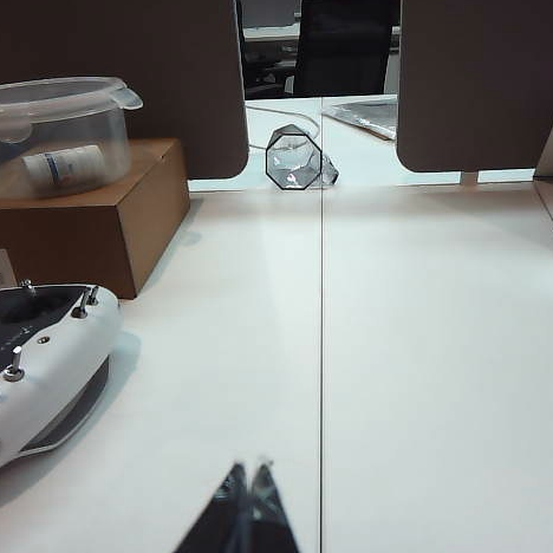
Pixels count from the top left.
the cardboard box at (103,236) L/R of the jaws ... left
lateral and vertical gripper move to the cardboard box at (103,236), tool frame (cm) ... left: 16, then down: 12
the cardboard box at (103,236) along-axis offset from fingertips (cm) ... 35
